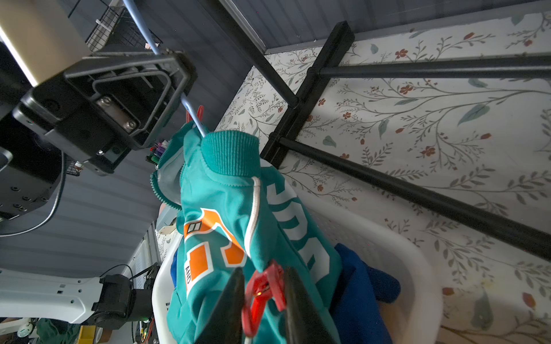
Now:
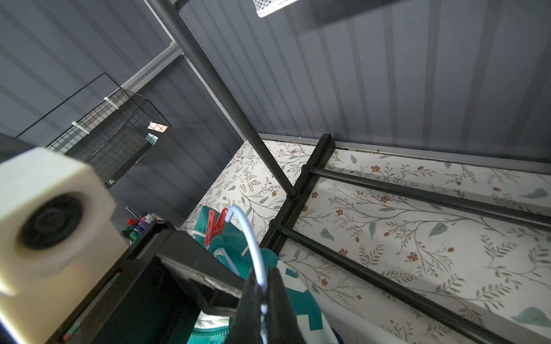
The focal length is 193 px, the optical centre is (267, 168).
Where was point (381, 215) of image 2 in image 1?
[397, 110]
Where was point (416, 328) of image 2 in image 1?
[413, 225]
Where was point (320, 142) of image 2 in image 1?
[331, 34]
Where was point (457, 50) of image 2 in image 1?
out of view
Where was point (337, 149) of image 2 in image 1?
[355, 41]
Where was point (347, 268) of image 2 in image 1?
[341, 169]
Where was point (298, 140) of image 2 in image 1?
[312, 45]
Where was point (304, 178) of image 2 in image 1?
[308, 82]
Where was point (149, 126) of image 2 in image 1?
[144, 47]
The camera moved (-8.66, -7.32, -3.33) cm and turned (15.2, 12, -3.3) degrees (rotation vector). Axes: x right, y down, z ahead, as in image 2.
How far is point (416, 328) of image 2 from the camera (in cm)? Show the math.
Same point in image 1: (413, 225)
Lens distortion: small, but non-square pixels can throw off triangulation
Depth: about 26.5 cm
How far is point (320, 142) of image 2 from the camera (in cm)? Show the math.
Same point in image 1: (331, 34)
Lens distortion: small, but non-square pixels can throw off triangulation
Depth: about 51.5 cm
